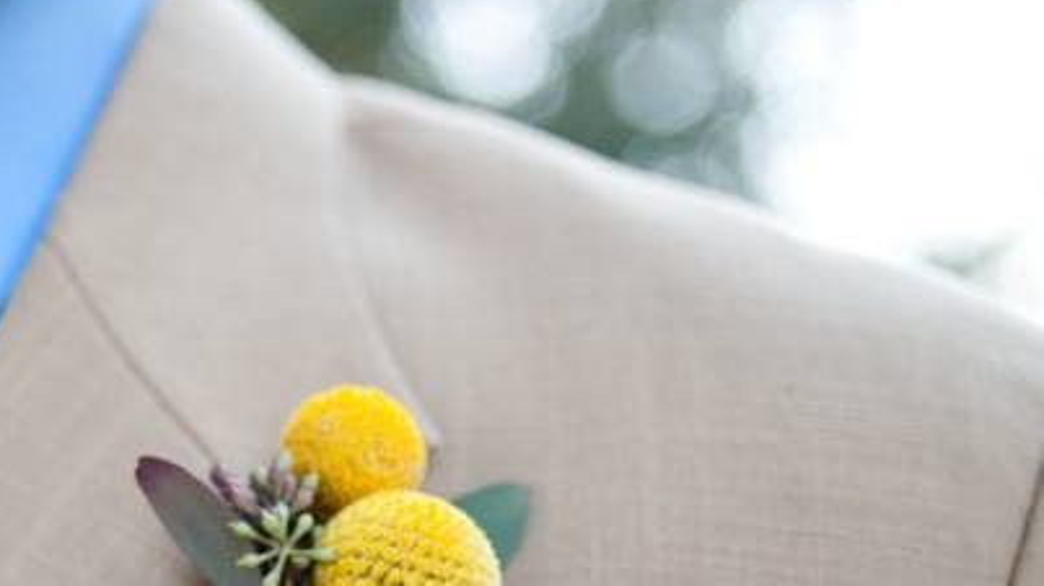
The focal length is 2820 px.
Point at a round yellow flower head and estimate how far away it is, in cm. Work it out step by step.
Position in the image: (356, 444)
Edge pixels: (283, 436), (426, 457)
Size in pixels = √((426 - 283)² + (457 - 436)²) = 145 px
Real size ≈ 2.6 cm
Depth = focal length × real size / size in pixels = 2820 × 2.6 / 145 = 50.6 cm
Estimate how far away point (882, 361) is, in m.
0.539
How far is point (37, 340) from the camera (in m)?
0.549
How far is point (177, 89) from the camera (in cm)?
60.7
